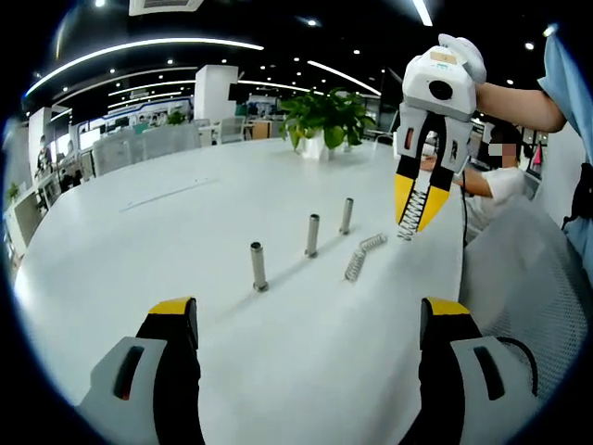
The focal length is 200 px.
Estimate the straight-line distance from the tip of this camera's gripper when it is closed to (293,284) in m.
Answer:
0.10

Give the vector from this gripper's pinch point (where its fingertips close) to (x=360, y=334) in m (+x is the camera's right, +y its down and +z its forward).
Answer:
(0.048, 0.051, 0.039)

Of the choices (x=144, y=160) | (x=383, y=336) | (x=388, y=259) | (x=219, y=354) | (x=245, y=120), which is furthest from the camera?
(x=245, y=120)

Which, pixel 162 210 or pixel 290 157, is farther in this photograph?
pixel 290 157

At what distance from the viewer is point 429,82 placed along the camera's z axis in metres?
0.11

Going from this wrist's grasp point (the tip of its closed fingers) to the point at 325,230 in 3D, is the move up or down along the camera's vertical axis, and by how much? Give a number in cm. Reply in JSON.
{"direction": "up", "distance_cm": 3.7}

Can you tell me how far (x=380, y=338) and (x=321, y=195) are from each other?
0.33 metres

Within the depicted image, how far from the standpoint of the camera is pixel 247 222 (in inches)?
12.25

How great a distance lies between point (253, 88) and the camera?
16.964 feet

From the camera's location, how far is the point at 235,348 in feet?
0.44

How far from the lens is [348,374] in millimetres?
119

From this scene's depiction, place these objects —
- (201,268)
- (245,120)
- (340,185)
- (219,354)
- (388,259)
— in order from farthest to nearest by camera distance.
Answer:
1. (245,120)
2. (340,185)
3. (388,259)
4. (201,268)
5. (219,354)

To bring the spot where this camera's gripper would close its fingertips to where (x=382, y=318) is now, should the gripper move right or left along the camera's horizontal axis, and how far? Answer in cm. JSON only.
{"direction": "right", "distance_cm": 7.5}

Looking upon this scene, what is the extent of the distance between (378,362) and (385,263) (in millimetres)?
143

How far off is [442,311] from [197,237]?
29.8 cm

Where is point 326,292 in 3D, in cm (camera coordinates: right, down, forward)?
(2.3, 8.2, 20.1)

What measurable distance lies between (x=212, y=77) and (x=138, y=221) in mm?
5303

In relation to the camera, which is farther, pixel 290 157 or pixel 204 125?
pixel 204 125

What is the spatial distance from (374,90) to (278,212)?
658.2 cm

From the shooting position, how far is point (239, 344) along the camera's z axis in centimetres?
13.7

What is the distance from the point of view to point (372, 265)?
0.24m

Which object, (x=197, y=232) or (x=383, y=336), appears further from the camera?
(x=197, y=232)

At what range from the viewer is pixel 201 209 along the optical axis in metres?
0.34

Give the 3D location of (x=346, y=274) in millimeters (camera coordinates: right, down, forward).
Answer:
(49, 69, 222)

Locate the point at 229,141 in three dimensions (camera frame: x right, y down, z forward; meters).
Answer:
(-1.239, -1.229, 2.877)

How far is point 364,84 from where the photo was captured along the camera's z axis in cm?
497.4

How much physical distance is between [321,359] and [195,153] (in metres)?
0.96
